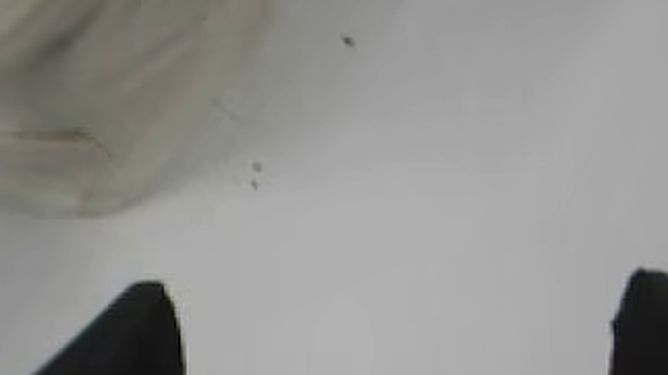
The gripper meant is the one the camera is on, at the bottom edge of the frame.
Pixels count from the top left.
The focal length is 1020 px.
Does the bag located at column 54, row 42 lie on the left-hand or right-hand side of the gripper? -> left
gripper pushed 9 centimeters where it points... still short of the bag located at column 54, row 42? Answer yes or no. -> yes
